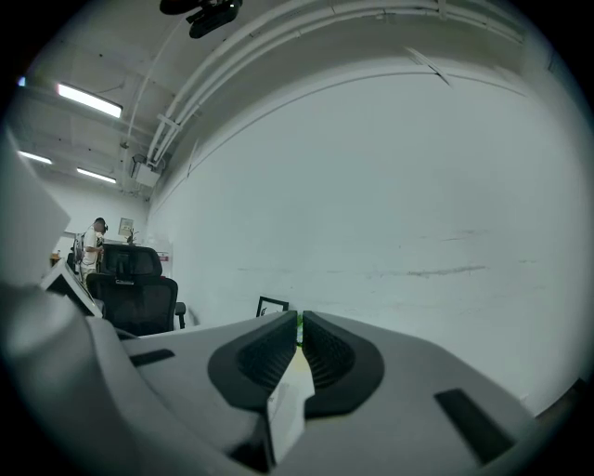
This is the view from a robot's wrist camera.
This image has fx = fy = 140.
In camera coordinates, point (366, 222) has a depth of 44 centimeters.
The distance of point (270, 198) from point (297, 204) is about 16 centimeters.
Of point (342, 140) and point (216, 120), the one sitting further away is point (216, 120).
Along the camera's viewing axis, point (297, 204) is 58 centimeters out.
